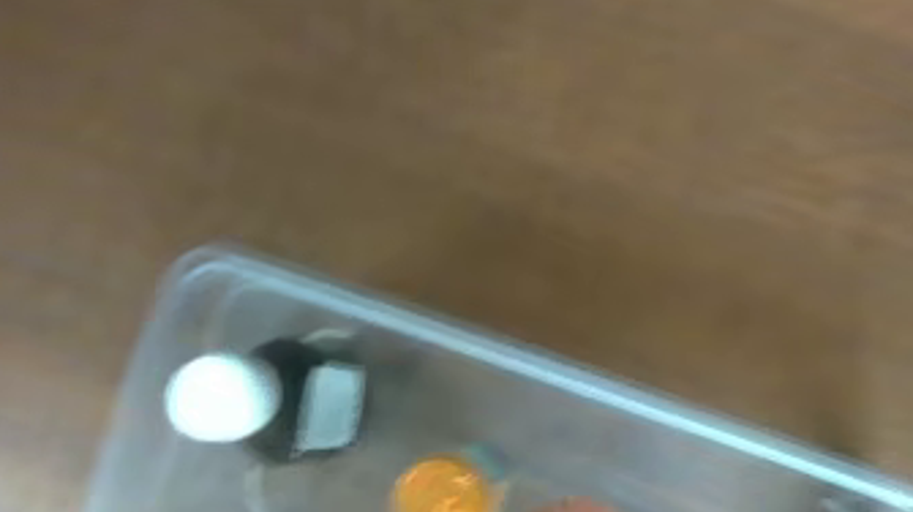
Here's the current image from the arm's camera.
[request] Is the width of the white cap @ (224, 388) shorter than 20mm? Write 1 for yes and 0 for no.
[reply] 0
[request] Which way does the white cap @ (224, 388) need to move, left or right, to be horizontally centred in the photo?
[reply] right
